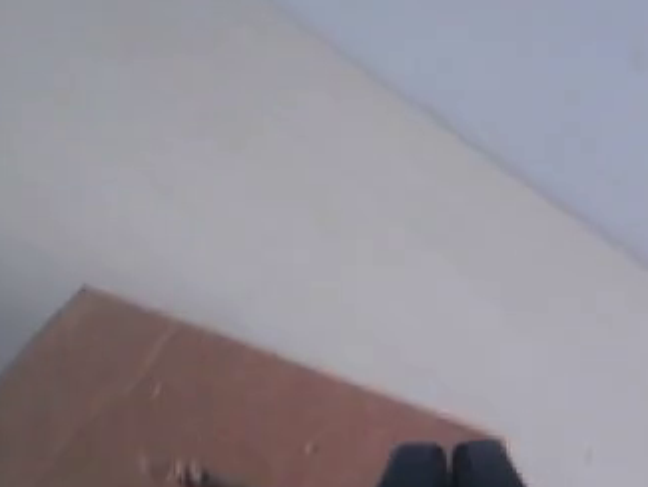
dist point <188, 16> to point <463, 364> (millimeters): 401
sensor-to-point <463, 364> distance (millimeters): 580
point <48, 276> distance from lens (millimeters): 592
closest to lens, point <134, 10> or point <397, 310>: point <397, 310>
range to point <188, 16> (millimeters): 821
